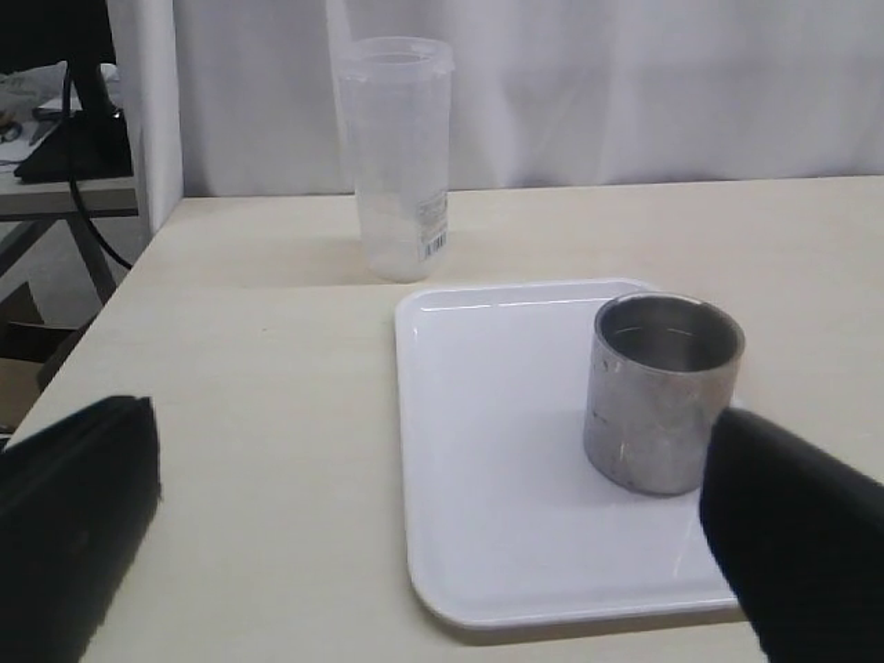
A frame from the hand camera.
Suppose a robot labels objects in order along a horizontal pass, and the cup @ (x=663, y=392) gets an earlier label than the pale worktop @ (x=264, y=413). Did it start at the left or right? right
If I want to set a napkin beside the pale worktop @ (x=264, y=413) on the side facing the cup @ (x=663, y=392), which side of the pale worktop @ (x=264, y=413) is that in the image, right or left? right
